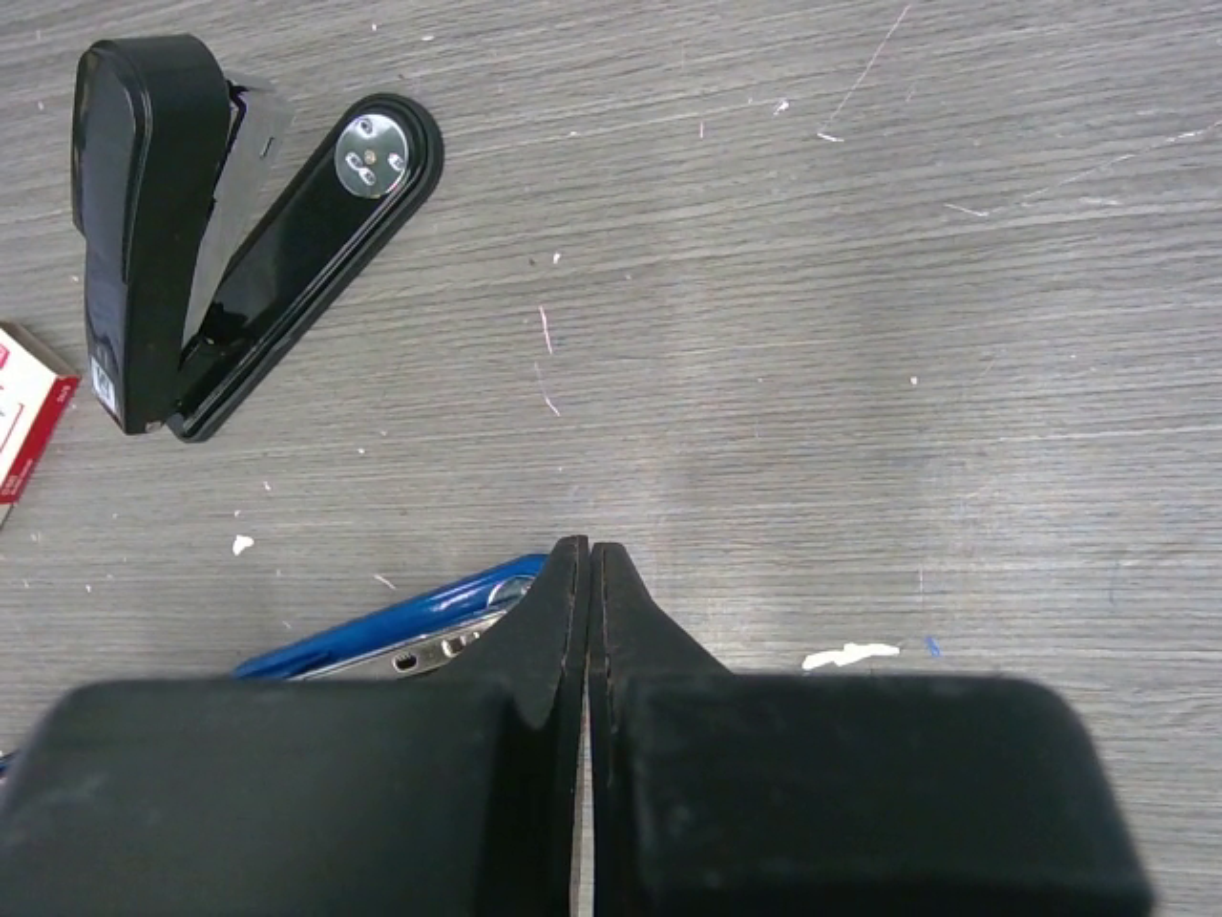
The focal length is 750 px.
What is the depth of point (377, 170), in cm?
26.3
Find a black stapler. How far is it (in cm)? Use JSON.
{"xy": [197, 306], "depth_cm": 24.5}
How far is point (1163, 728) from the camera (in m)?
0.229
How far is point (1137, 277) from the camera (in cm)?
21.9
